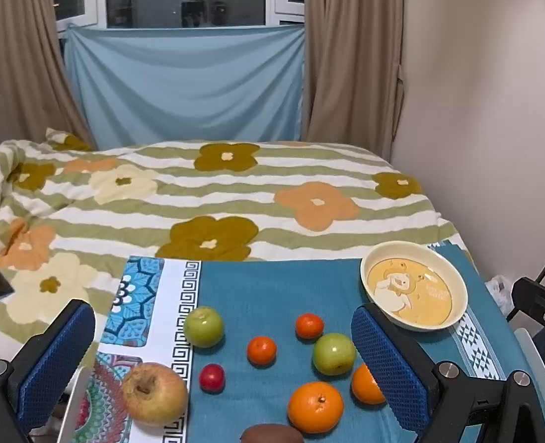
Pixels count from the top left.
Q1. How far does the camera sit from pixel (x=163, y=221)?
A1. 89.6 centimetres

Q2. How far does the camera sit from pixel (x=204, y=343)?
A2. 34.6 centimetres

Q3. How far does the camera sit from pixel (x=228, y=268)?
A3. 49.8 centimetres

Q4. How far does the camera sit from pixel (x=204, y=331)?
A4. 34.5 centimetres

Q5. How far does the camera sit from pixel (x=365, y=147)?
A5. 169.1 centimetres

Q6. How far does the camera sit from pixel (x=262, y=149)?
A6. 131.7 centimetres

